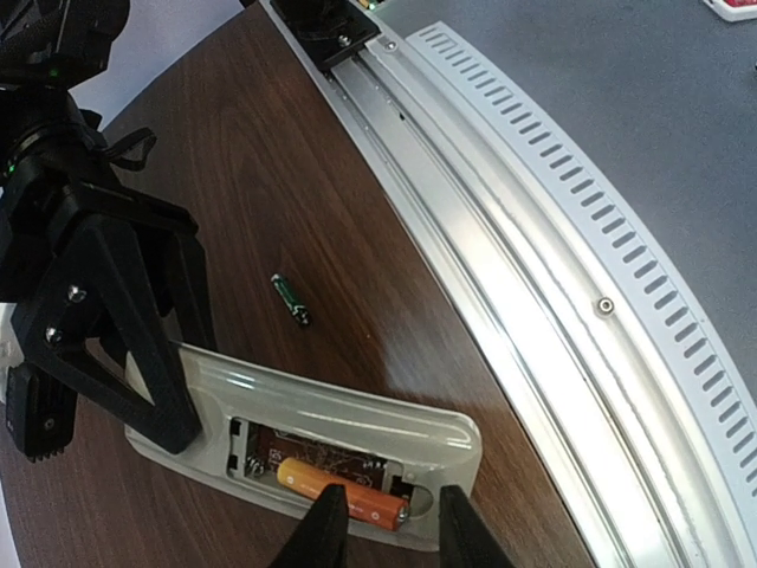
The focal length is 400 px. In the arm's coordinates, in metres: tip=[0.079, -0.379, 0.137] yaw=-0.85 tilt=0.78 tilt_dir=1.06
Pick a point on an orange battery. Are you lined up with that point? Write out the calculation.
Orange battery: pixel (374, 508)
Going straight down, the gripper lands at: (409, 491)
Error right in the image ≈ -0.010 m
Error up in the image ≈ -0.005 m
Image right, in the arm's axes = (cos(yaw), sin(yaw)) = (cos(-0.85), sin(-0.85)) = (0.660, -0.751)
Image up, in the arm's axes = (-sin(yaw), cos(yaw)) = (0.751, 0.660)
Move = error right · image right + error up · image up = -0.010 · (0.660, -0.751) + (-0.005) · (0.751, 0.660) = (-0.010, 0.004) m
Goal = tip + move = (0.079, -0.379) + (-0.010, 0.004) = (0.069, -0.375) m
Distance to move = √((-0.010)² + 0.004²) = 0.011 m
Lined up (within 0.02 m)? 0.011 < 0.02, so yes
